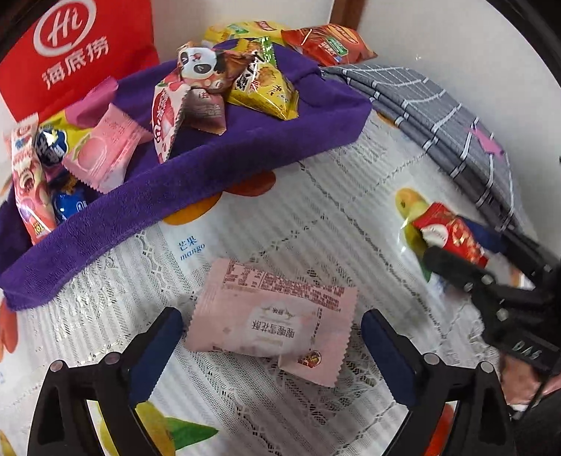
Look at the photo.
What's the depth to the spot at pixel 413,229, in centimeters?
About 15.1 cm
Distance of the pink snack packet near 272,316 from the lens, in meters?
About 0.094 m
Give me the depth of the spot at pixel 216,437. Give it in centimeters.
About 7.4 cm
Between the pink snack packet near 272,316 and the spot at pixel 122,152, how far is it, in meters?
About 0.152 m
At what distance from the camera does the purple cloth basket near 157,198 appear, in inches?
About 4.6 in
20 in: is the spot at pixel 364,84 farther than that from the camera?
No
